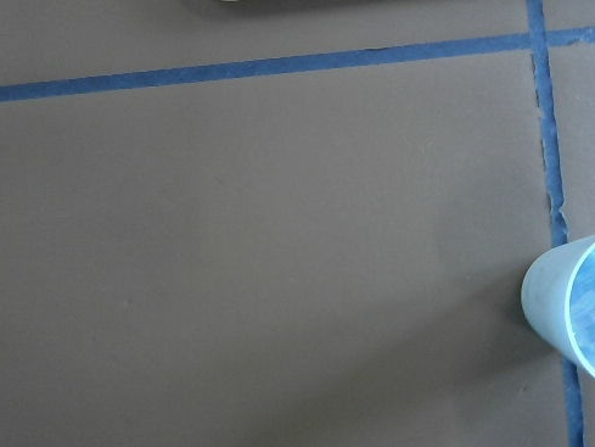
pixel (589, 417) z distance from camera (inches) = 13
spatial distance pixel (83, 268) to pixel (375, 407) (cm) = 19
